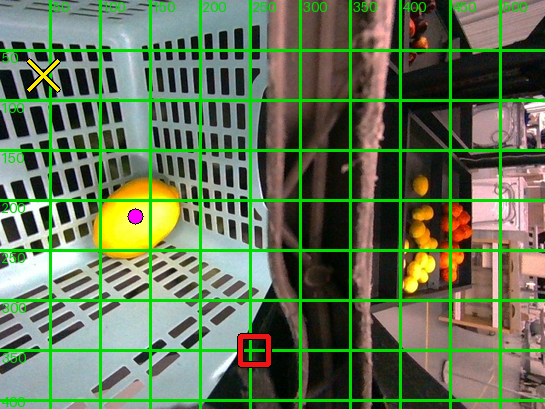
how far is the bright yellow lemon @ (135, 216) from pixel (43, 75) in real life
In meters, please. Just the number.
0.065
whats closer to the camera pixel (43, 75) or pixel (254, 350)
pixel (254, 350)
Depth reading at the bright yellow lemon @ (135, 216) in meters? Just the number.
0.148
